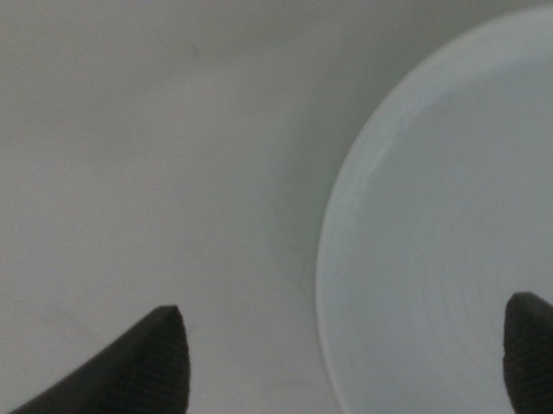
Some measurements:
Operator: How far is the white dish at (519,184) from my fingertips?
Robot: I'd put it at 10.8 centimeters.
